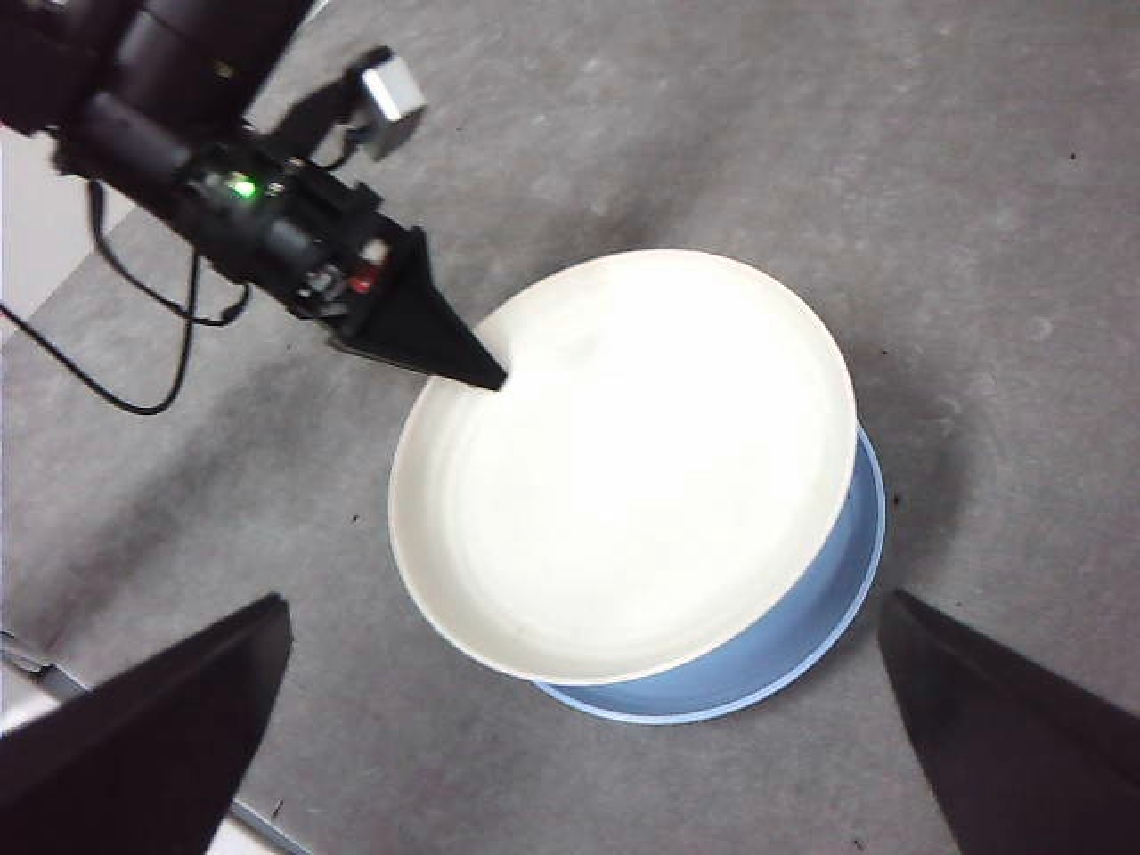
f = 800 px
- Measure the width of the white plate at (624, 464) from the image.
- About 7.7 inches.
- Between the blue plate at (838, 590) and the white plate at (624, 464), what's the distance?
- About 4.1 inches.
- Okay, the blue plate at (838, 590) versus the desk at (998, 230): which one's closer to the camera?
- The blue plate.
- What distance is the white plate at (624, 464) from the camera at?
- About 14.1 inches.
